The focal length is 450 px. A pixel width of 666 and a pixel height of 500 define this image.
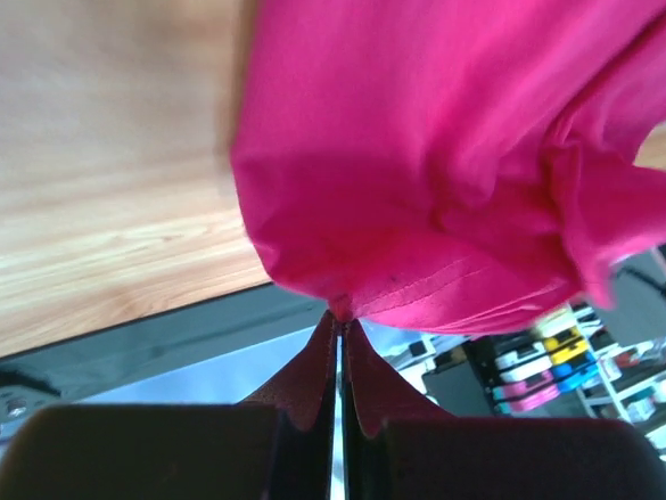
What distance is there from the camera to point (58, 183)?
12.1 centimetres

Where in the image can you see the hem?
(426, 289)

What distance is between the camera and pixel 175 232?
16.7cm

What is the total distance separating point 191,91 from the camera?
0.356 ft

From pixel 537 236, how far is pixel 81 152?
0.176m

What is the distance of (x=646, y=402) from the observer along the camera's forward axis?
340.3 cm

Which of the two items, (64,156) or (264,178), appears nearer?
(64,156)

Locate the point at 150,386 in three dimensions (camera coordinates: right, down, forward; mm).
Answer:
(-146, 110, 355)

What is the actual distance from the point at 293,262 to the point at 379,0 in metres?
0.098

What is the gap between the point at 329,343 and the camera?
0.110 m

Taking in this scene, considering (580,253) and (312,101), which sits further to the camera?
(580,253)

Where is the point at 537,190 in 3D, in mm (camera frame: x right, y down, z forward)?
(92, -27, 197)

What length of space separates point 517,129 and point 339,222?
0.077 metres

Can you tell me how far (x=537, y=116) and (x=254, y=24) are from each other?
11.7 centimetres

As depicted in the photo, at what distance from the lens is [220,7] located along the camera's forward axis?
0.091 meters

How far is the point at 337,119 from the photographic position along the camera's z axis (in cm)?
13.5

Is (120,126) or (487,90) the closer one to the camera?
(120,126)

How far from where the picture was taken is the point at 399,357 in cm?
81.7
